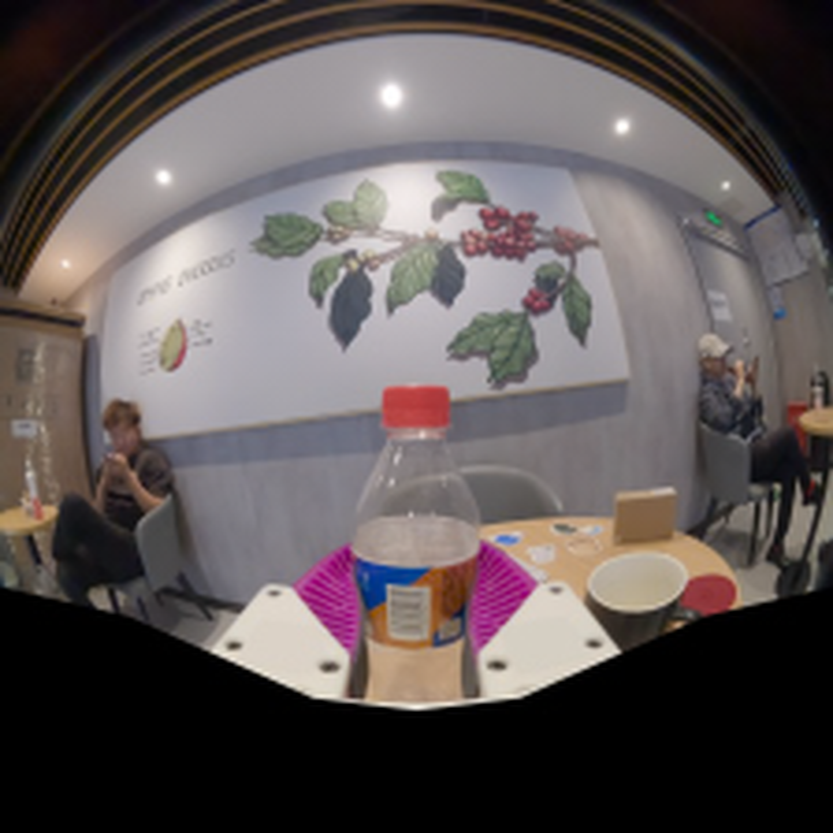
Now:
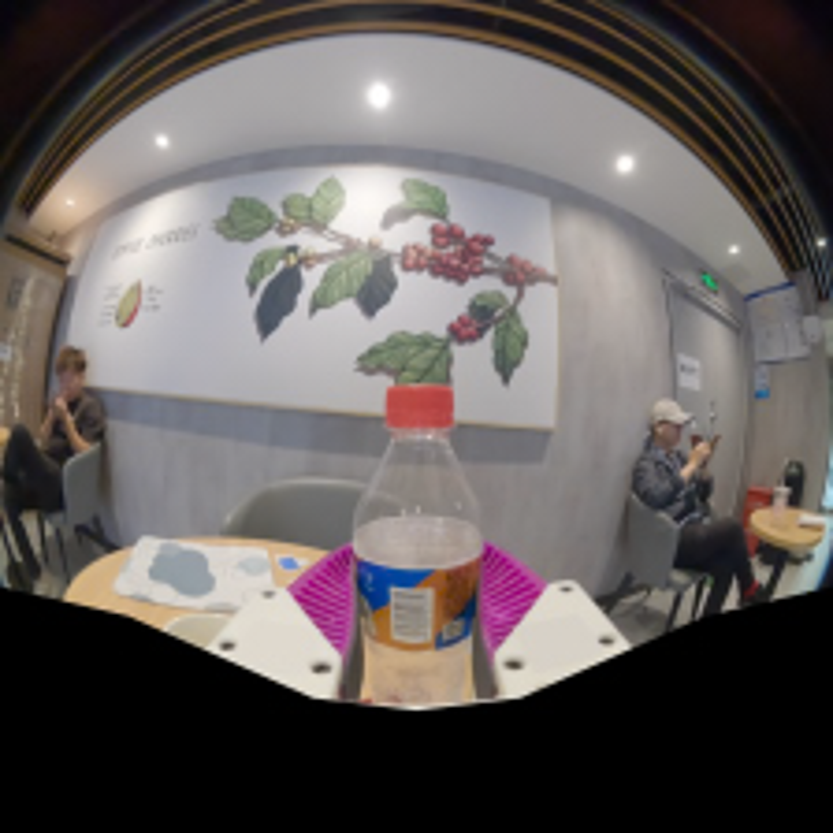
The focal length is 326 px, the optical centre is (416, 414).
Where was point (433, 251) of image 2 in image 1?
[488, 234]
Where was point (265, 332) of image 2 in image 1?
[346, 340]
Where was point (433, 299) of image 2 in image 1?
[501, 278]
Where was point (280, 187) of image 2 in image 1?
[315, 198]
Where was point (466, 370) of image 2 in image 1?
[548, 339]
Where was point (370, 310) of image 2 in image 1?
[447, 299]
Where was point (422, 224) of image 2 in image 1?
[469, 211]
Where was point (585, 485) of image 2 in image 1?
[663, 425]
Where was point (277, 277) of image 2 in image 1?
[342, 283]
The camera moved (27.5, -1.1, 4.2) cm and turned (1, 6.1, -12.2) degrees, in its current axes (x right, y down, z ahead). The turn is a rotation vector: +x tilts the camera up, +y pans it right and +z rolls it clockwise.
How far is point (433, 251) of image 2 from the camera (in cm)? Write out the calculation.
In image 1: (488, 234)
Lens distortion: too large to triangulate
Estimated depth ~ 129.4 cm
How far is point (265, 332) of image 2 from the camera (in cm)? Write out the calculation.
In image 1: (346, 340)
Lens distortion: too large to triangulate
Estimated depth ~ 122.3 cm
